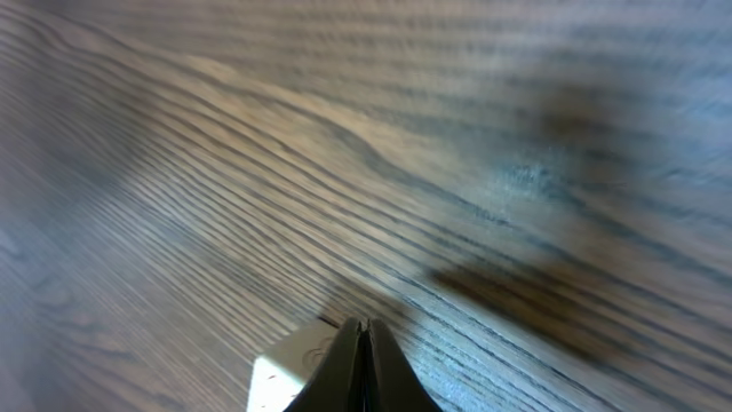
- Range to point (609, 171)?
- 0.087m
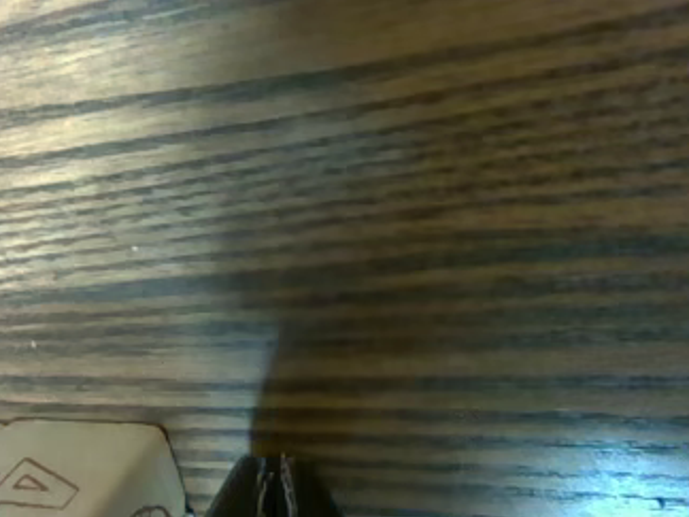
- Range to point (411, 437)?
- 0.089m
